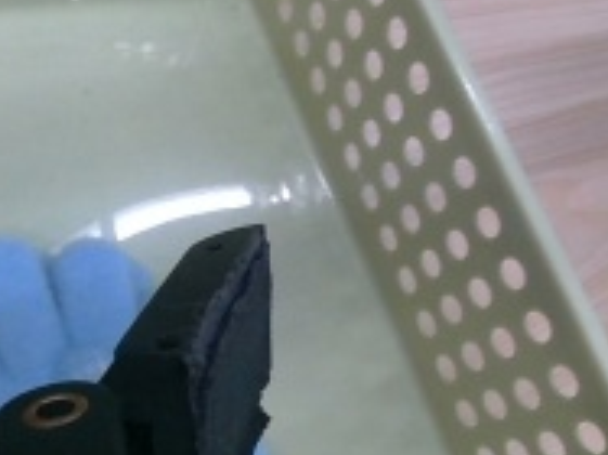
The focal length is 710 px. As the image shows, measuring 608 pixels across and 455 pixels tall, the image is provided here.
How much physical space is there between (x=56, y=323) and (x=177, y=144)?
7.5 centimetres

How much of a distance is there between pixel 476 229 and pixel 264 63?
11.5cm

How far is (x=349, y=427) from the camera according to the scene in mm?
222

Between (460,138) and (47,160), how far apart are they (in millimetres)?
127

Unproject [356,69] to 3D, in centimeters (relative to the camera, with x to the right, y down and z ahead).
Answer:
(1.7, -4.9, 22.2)

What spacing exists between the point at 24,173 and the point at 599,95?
0.804ft

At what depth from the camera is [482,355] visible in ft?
0.65

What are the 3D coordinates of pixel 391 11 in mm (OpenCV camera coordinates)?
(25, -62, 200)

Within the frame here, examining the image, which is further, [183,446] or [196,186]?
[196,186]

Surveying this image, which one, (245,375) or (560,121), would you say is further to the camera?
(560,121)

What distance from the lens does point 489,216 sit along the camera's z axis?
0.18 metres

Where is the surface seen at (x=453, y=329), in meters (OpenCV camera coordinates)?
(0.045, 0.031, 0.208)

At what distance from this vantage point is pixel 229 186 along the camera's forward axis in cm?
24.2

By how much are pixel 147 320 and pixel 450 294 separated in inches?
5.50

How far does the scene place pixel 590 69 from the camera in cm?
32.1

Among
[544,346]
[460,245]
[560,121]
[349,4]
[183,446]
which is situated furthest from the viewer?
[560,121]

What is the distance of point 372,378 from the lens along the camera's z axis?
0.754ft

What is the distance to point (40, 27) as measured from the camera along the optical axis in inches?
9.62

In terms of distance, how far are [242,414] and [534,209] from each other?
111 millimetres

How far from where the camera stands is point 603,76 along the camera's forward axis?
0.32 metres

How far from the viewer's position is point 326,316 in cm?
23.4

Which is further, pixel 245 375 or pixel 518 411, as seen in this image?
pixel 518 411

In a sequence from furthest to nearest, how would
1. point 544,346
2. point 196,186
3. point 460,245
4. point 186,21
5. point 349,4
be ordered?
1. point 186,21
2. point 196,186
3. point 349,4
4. point 460,245
5. point 544,346
